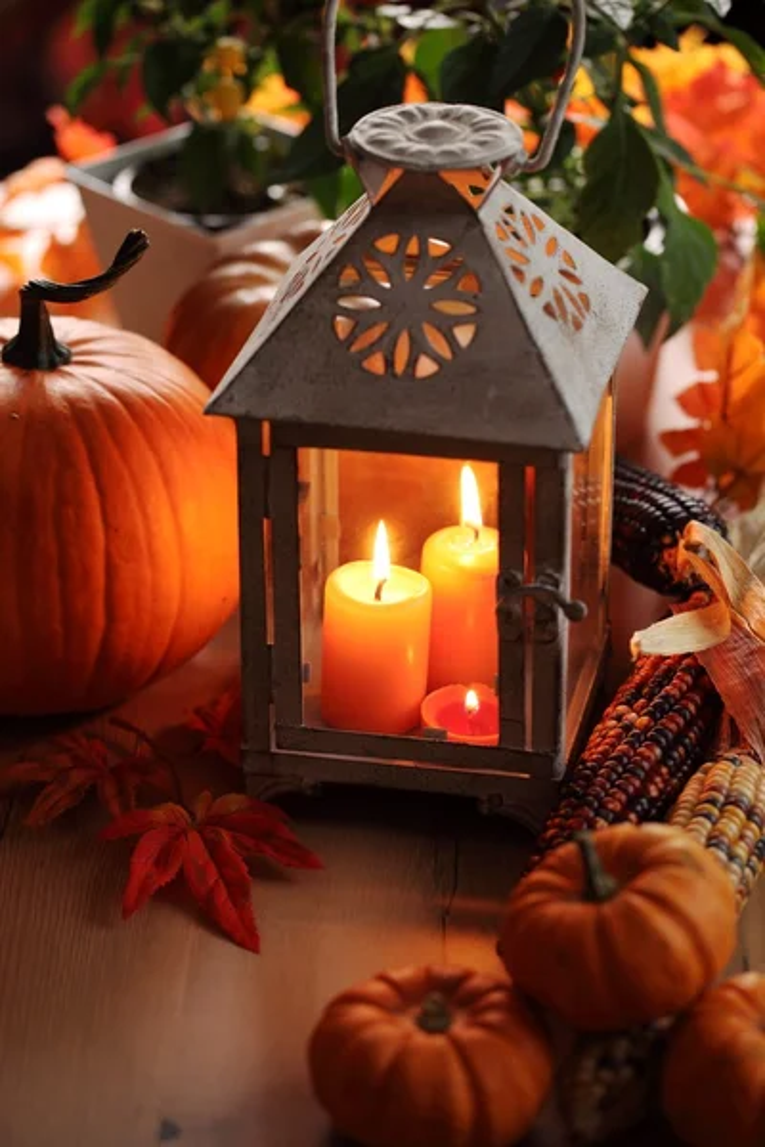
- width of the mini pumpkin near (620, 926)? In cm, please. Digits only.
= 8.5
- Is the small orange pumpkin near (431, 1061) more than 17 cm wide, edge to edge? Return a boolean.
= False
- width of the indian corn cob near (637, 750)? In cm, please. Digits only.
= 4.2
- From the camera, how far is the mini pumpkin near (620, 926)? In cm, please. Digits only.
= 94.5
